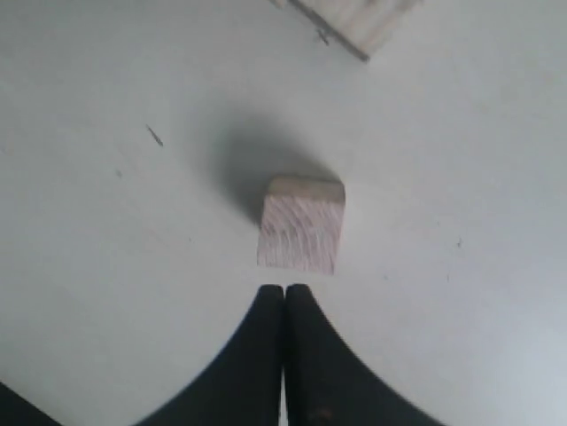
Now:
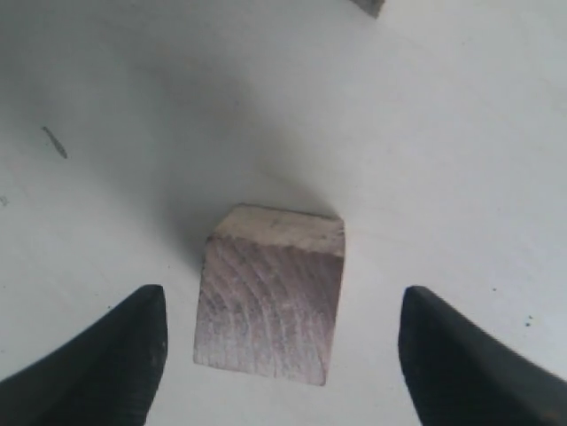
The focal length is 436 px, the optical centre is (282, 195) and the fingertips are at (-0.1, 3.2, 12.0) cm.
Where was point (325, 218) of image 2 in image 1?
[332, 183]
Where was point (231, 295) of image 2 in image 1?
[279, 225]
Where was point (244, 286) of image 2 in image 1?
[287, 220]
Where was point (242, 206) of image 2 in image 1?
[281, 175]
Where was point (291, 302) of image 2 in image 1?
[314, 229]
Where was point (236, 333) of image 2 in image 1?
[282, 246]
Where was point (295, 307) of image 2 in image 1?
[317, 232]
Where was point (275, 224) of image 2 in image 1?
[303, 185]
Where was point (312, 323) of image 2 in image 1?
[326, 240]
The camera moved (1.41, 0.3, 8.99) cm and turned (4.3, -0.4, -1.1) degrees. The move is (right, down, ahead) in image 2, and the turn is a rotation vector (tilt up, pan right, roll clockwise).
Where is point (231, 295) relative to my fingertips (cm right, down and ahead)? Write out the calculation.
Same point in image 1: (279, 225)
Lens distortion: small
Without the rotation = (279, 225) rotated by (-4.3, 0.4, 1.1) degrees = (281, 258)
Disparity in x = 281 - 231 = 50 px
Pixels from centre = 281 - 282 = -1 px
Depth = (focal length * move right - pixels from centre * move ahead) / disparity = (436 * 1.41 - (-1) * 8.99) / 50 = (614.76 - (-8.99)) / 50 = 623.75 / 50 = 12.5 cm
Right of the camera = (x - centre x) * depth / focal length = (231 - 282) * 12.5 / 436 = -1.5 cm
Down from the camera = (y - centre y) * depth / focal length = (295 - 195) * 12.5 / 436 = 2.9 cm
Offset = (right, down, depth) - fingertips = (-1.5, 2.9, 12.5) - (-0.1, 3.2, 12.0) = (-1.4, -0.3, 0.5) cm
Is that point where the fingertips would close? maybe
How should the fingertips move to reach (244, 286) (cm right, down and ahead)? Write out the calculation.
Same point in image 1: (287, 220)
Lens distortion: small
Without the rotation = (287, 220) rotated by (-4.3, 0.4, 1.1) degrees = (289, 253)
Disparity in x = 289 - 244 = 45 px
Pixels from centre = 289 - 282 = 7 px
Depth = (focal length * move right - pixels from centre * move ahead) / disparity = (436 * 1.41 - 7 * 8.99) / 45 = (614.76 - 62.93) / 45 = 551.83 / 45 = 12.3 cm
Right of the camera = (x - centre x) * depth / focal length = (244 - 282) * 12.3 / 436 = -1.1 cm
Down from the camera = (y - centre y) * depth / focal length = (286 - 195) * 12.3 / 436 = 2.6 cm
Offset = (right, down, depth) - fingertips = (-1.1, 2.6, 12.3) - (-0.1, 3.2, 12.0) = (-1.0, -0.6, 0.3) cm
Is that point where the fingertips would close? maybe
